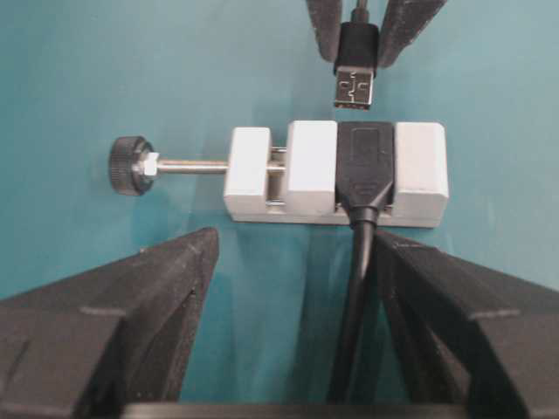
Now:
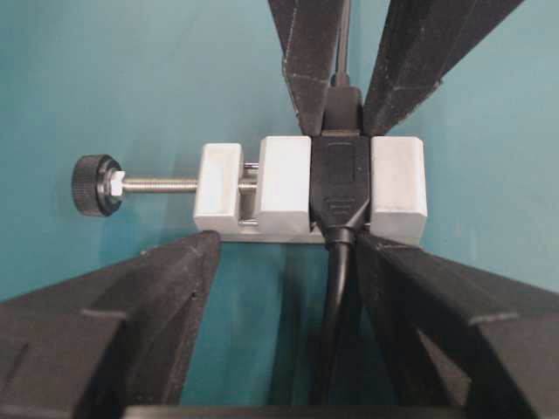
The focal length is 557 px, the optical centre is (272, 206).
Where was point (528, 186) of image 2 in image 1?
[545, 153]
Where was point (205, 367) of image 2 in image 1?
[241, 311]
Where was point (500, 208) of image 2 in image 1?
[518, 172]
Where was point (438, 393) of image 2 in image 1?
on the gripper
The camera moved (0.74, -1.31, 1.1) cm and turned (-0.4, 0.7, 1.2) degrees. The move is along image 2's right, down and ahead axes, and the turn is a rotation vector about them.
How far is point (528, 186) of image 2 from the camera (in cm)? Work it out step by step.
Match in image 1: (545, 153)
Lens distortion: small
Without the rotation = (545, 153) rotated by (0.4, -0.7, -1.2) degrees = (536, 144)
Disparity in y = 144 - 186 = -42 px
Pixels from centre = 144 - 206 = -62 px
Depth = (focal length · move down - pixels from centre · move ahead) / disparity = (557 · (-1.31) - (-62) · 1.1) / (-42) = (-729.67 - (-68.2)) / (-42) = -661.47 / (-42) = 15.7 cm
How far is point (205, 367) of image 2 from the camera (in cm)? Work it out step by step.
Match in image 1: (241, 311)
Lens distortion: small
Without the rotation = (241, 311) rotated by (0.4, -0.7, -1.2) degrees = (236, 308)
Disparity in y = 308 - 367 = -59 px
Pixels from centre = 308 - 206 = 102 px
Depth = (focal length · move down - pixels from centre · move ahead) / disparity = (557 · (-1.31) - 102 · 1.1) / (-59) = (-729.67 - 112.2) / (-59) = -841.87 / (-59) = 14.3 cm
